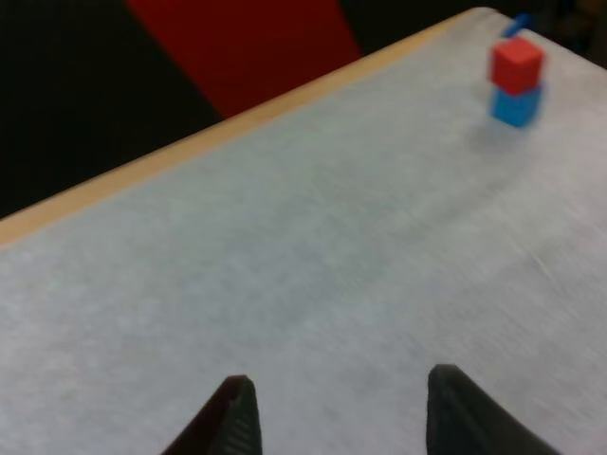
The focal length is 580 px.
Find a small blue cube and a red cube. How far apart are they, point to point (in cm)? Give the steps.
Small blue cube: pixel (515, 109), depth ≈ 61.6 cm
Red cube: pixel (517, 62), depth ≈ 57.5 cm
Offset in the image plane ≈ 4.0 cm
Depth offset = 61.6 - 57.5 = 4.1 cm
Distance = √(offset in the image plane² + depth offset²) = √(4.0² + 4.1²) = 5.7 cm
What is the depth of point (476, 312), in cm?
48.0
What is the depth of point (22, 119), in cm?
83.4
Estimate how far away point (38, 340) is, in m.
0.49
